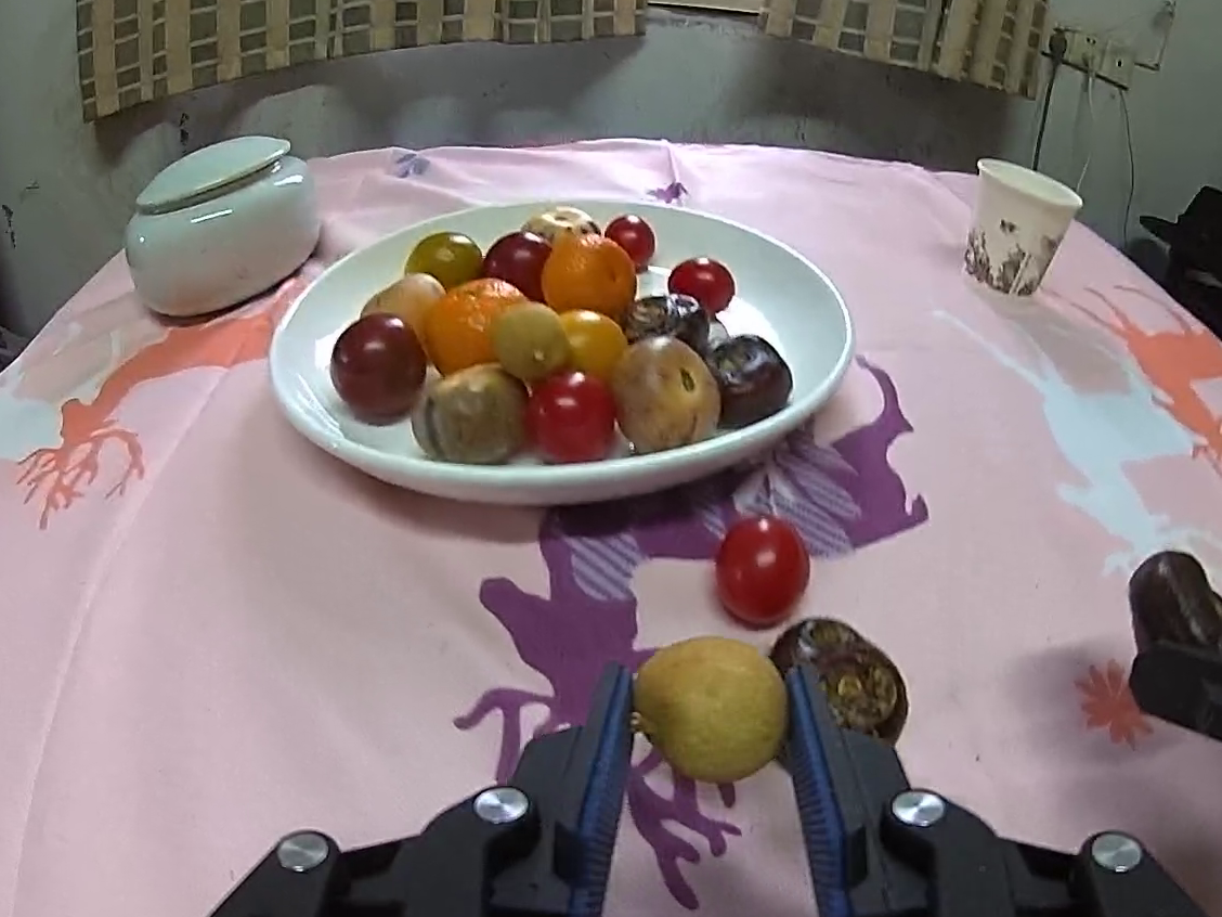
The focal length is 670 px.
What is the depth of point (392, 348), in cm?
22.4
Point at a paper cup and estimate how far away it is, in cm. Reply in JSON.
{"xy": [1022, 221], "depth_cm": 34.5}
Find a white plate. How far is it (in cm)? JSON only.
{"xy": [788, 300], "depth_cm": 31.5}
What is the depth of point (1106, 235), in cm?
113.3
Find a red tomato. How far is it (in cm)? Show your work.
Pixel: (763, 559)
Edge pixels: (762, 515), (762, 627)
Span in pixels = 627 - 515 = 112 px
Real span: about 3.3 cm
Depth = focal length * real span / span in pixels = 670 * 3.3 / 112 = 19.7 cm
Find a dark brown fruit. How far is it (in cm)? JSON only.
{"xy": [661, 314], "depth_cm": 27.1}
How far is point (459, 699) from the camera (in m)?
0.169
